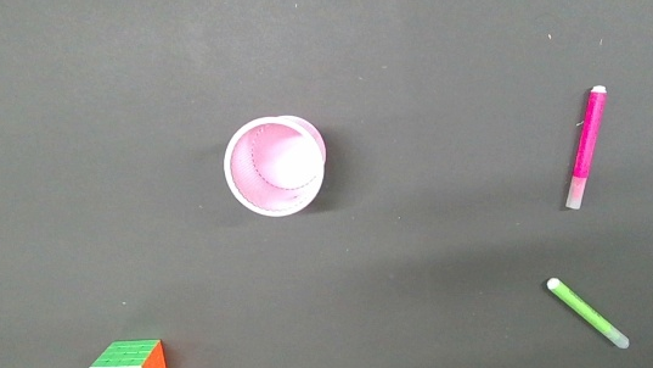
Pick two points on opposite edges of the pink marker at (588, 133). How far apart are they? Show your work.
True span ≈ 13.5 cm
Endpoints: (573, 209), (599, 85)
Apparent span = √((599 - 573)² + (209 - 85)²) = 127 px
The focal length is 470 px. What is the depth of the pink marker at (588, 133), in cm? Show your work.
Depth = focal length × true span / apparent span = 470 × 13.5 / 127 = 50.0 cm
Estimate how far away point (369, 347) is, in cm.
58.6
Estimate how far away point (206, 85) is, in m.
0.500
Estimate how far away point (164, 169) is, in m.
0.524
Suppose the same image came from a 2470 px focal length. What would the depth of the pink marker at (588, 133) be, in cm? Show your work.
Depth = focal length × true span / apparent span = 2470 × 13.5 / 127 = 262.6 cm
